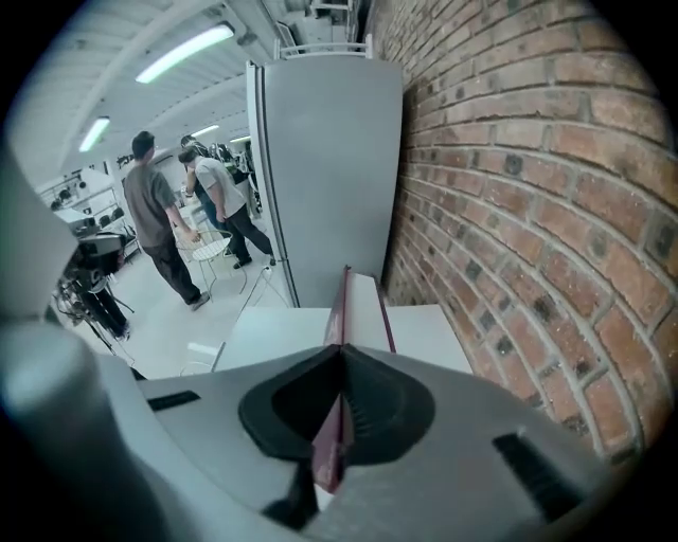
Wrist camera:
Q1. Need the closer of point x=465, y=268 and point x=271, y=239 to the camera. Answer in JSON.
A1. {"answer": "point x=465, y=268"}

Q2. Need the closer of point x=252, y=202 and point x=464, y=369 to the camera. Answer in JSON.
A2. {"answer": "point x=464, y=369"}

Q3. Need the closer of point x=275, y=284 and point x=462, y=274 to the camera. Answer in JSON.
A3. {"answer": "point x=462, y=274"}

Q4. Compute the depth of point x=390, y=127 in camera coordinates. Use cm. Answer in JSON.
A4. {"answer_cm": 45.2}

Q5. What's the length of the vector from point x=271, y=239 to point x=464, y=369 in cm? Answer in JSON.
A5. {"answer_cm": 81.5}

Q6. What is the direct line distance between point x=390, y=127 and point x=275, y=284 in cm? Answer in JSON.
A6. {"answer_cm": 161.8}

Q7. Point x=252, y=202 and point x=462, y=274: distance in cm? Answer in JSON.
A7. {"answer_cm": 383.7}

